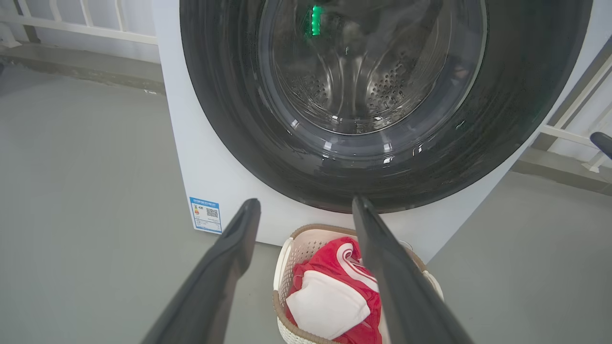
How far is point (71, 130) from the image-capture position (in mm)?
806

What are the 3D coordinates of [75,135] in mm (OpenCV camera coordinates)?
(-825, -107, 792)

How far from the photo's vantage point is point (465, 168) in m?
0.346

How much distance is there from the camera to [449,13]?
0.284 m

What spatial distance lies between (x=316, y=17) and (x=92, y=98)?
1.156 m

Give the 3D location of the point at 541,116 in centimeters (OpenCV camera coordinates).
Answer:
(30.3, -6.2, 28.3)

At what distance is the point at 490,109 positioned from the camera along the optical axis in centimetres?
30.2

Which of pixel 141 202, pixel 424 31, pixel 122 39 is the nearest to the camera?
pixel 424 31

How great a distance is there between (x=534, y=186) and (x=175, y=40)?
5.004ft

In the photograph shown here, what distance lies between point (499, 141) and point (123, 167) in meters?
0.948

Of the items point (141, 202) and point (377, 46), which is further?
point (141, 202)

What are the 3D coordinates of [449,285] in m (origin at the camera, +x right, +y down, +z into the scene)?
(0.373, 0.315, 0.589)

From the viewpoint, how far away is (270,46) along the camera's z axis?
1.132ft

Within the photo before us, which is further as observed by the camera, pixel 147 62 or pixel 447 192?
pixel 147 62

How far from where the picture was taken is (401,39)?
321mm

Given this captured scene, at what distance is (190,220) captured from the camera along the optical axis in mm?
621

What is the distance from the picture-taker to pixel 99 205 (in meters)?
0.608

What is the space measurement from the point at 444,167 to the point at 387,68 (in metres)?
0.177

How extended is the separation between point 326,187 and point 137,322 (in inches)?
17.35

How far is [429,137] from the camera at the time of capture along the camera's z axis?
36.1cm

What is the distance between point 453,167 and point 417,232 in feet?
0.678

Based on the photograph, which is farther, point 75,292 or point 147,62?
point 147,62

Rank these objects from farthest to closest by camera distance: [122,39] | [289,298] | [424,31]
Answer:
[122,39] → [289,298] → [424,31]
